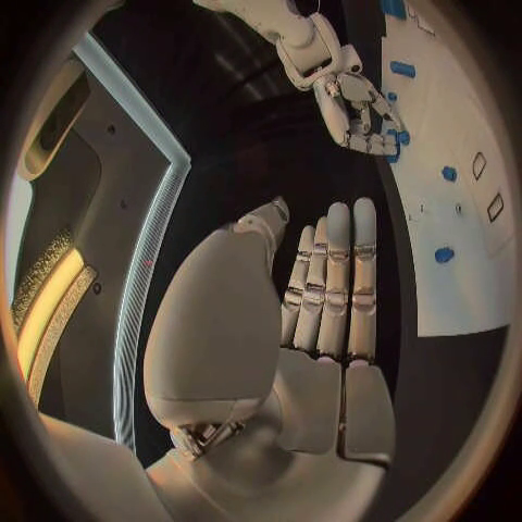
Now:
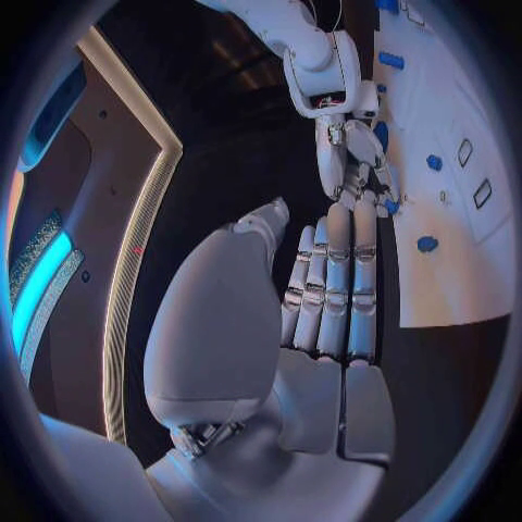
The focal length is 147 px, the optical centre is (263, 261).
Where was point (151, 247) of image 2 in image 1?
[162, 260]
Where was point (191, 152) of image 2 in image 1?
[200, 165]
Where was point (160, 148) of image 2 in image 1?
[169, 161]
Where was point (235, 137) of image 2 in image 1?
[243, 149]
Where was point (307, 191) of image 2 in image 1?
[318, 201]
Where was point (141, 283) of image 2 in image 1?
[152, 295]
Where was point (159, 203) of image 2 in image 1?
[169, 216]
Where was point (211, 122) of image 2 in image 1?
[218, 134]
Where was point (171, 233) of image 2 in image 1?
[181, 246]
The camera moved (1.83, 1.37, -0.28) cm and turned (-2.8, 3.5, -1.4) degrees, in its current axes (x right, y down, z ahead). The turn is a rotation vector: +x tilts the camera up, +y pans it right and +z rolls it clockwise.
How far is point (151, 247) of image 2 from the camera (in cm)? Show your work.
Same point in image 1: (162, 260)
Lens distortion: too large to triangulate
Depth ≈ 108.0 cm
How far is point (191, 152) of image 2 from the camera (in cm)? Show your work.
Same point in image 1: (200, 165)
Lens distortion: too large to triangulate
Depth ≈ 126.3 cm
